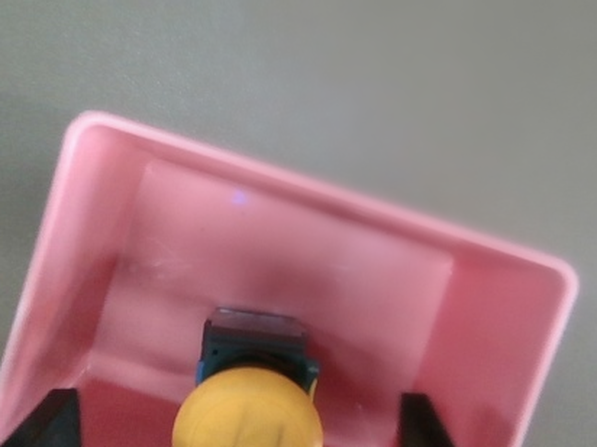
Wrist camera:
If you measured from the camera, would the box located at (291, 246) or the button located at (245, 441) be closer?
the button
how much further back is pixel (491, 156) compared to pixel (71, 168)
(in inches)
around 3.4 inches
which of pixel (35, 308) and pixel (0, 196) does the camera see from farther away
pixel (0, 196)
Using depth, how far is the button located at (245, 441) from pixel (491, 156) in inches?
around 5.9 inches
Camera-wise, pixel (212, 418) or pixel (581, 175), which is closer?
pixel (212, 418)
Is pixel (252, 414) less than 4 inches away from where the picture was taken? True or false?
false
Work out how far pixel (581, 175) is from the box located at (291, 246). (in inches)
around 4.8 inches
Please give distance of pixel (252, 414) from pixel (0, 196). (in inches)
around 5.4 inches
